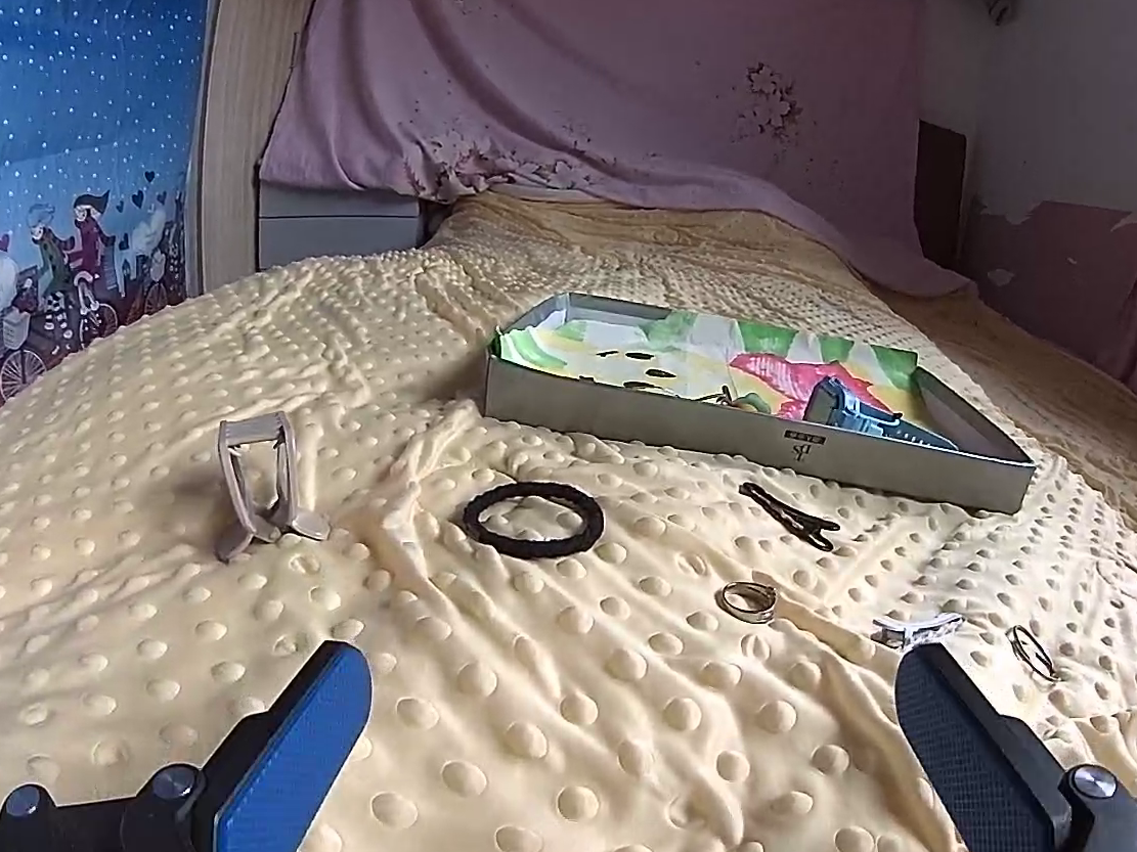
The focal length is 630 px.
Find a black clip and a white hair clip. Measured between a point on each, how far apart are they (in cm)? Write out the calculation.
Black clip: at (790, 517), depth: about 30.7 cm
White hair clip: at (918, 627), depth: about 22.9 cm
Difference across the image: about 5.4 cm
Depth difference = 30.7 - 22.9 = 7.8 cm
Total distance = sqrt(difference across the image^2 + depth difference^2) = sqrt(5.4^2 + 7.8^2) = 9.5 cm
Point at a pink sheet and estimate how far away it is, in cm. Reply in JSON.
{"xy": [602, 62], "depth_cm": 143.4}
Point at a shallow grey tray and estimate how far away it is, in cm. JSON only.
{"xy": [746, 447], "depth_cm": 34.9}
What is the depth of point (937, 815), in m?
0.15
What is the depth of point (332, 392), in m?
0.34
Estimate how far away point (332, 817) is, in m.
0.12
